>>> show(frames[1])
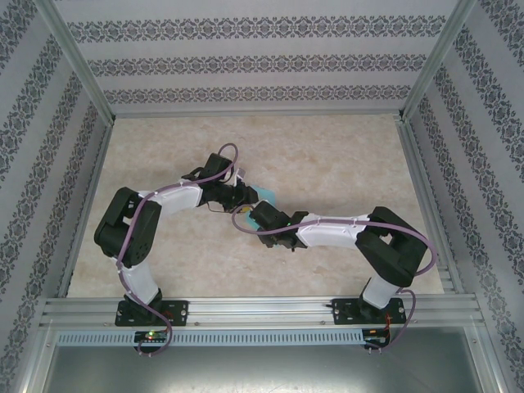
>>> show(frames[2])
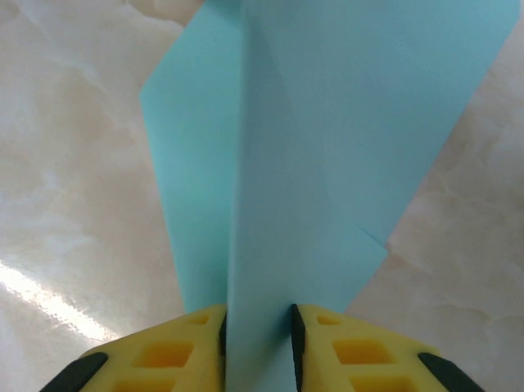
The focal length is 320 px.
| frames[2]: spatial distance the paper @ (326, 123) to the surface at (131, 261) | 8.0 centimeters |
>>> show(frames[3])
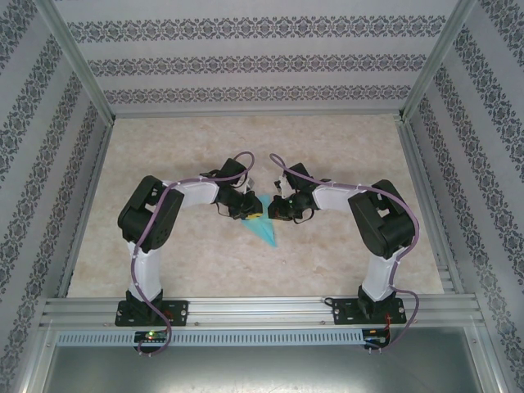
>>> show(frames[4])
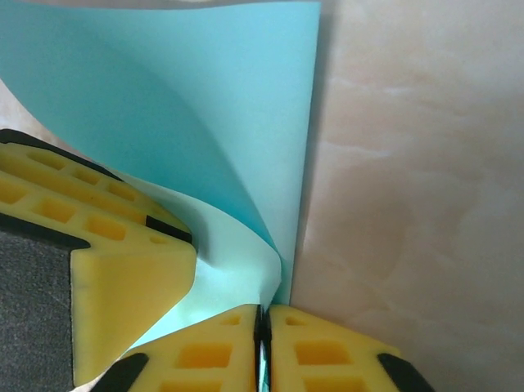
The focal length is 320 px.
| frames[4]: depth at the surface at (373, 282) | 7.4 centimeters |
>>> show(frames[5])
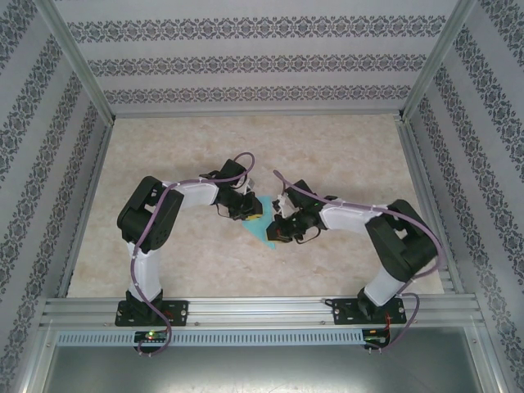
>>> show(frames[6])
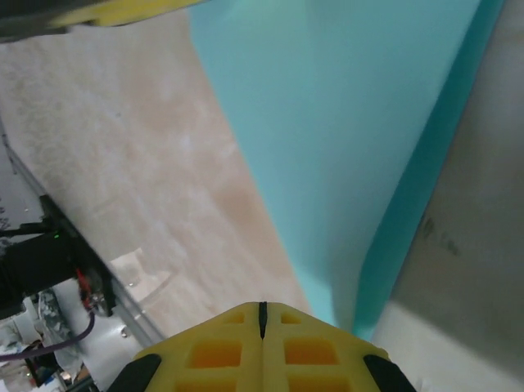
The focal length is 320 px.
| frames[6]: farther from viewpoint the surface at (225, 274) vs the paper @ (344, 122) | The surface at (225, 274) |
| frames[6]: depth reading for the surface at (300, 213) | 11.1 centimeters |
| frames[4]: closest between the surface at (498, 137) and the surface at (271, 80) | The surface at (498, 137) |
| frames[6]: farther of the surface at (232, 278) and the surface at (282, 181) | The surface at (232, 278) |
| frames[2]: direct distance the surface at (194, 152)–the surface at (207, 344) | 6.1 centimeters |
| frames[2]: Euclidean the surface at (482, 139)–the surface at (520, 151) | 1.6 centimeters |
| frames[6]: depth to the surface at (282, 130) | 10.5 centimeters |
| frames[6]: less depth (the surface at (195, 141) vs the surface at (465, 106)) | The surface at (465, 106) |
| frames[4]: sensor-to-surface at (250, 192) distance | 8.6 centimeters |
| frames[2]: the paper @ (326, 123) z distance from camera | 11.1 centimeters |
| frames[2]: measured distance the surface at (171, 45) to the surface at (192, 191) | 5.1 centimeters |
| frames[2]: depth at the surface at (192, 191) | 10.6 centimeters |
